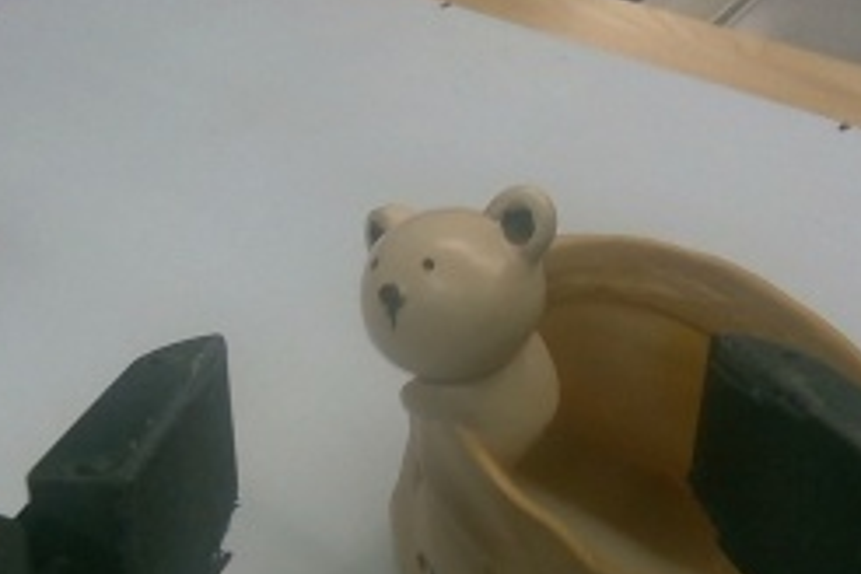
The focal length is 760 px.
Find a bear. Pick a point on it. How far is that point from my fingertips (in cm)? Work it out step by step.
Where the fingertips would meet: at (472, 436), depth ≈ 11.2 cm
Bear: at (453, 278), depth ≈ 10.2 cm
Ahead = object depth - fingertip depth = 10.2 - 11.2 = -1.0 cm
Right of the fingertips ≈ -0.3 cm
Down from the fingertips ≈ -2.2 cm
Total distance = sqrt(ahead^2 + right^2 + down^2) = sqrt((-1.0)^2 + (-0.3)^2 + (-2.2)^2) = 2.4 cm
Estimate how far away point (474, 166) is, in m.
0.29
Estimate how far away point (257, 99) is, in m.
0.33
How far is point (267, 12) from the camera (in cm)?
38.8
